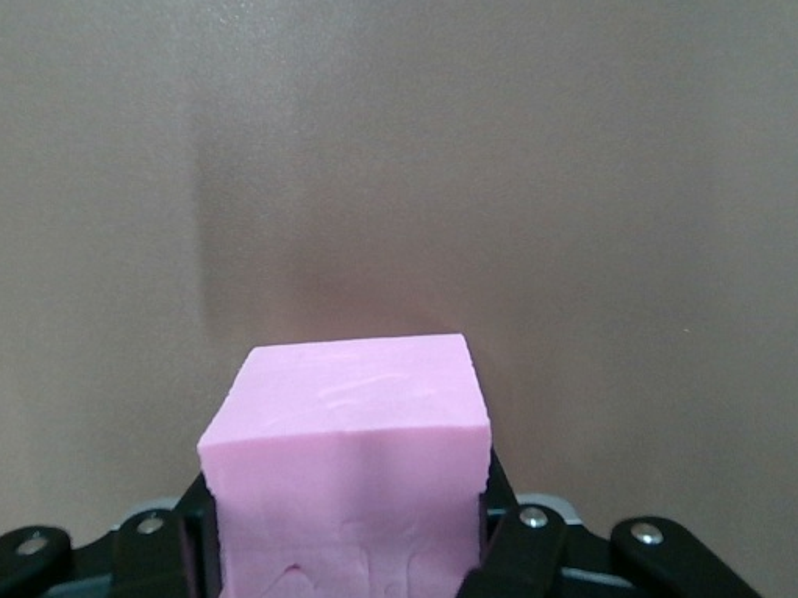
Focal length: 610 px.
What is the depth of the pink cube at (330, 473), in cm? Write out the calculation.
Physical size ≈ 5.7 cm
Edge pixels: (203, 473), (486, 473)
Size in the image = 486 − 203 = 283 px
Depth = focal length × physical size ÷ size in the image = 610 × 5.7 ÷ 283 = 12.3 cm
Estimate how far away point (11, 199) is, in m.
0.17
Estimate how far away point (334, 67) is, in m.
0.17
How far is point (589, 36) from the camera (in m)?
0.17
